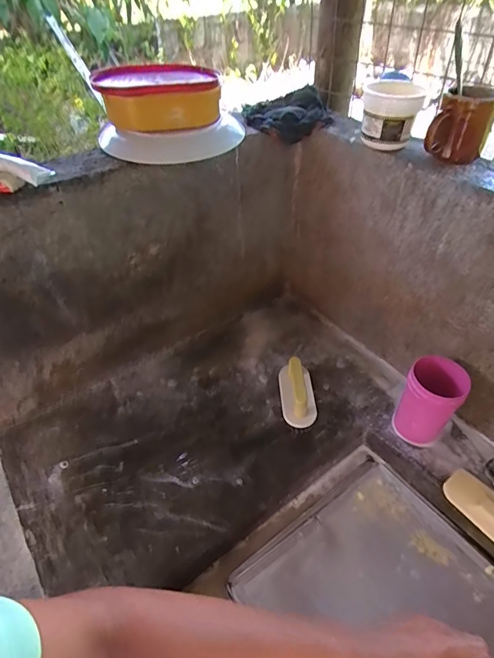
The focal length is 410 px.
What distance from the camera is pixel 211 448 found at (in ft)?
2.290

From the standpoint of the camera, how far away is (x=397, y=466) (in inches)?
27.74

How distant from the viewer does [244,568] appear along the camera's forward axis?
0.612 metres

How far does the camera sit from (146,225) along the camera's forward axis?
0.669 meters

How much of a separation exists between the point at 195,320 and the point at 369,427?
402 mm

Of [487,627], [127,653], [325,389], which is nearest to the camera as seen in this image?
[127,653]

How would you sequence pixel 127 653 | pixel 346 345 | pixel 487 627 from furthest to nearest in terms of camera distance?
1. pixel 346 345
2. pixel 487 627
3. pixel 127 653

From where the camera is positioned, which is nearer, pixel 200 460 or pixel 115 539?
pixel 115 539

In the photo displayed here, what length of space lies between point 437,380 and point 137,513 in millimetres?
500

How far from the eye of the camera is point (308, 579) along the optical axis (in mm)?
595

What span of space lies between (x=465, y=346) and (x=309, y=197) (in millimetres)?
396

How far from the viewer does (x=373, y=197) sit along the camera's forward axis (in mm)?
672

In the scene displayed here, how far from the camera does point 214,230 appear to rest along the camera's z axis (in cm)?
75.3

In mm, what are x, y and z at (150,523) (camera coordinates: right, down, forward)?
(-144, 292, 609)

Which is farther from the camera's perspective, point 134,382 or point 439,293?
point 134,382

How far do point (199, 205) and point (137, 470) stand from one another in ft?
1.509

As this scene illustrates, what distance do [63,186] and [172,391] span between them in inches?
15.99

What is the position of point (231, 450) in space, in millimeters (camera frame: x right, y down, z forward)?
(-26, 206, 690)

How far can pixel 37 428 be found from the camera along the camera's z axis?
28.60 inches

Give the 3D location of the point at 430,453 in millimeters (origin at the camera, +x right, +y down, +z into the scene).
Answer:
(309, 210, 686)

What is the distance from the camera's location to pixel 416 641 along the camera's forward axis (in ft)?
1.155

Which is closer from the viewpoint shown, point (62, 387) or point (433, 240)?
point (433, 240)

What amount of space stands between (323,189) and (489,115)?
0.284 meters
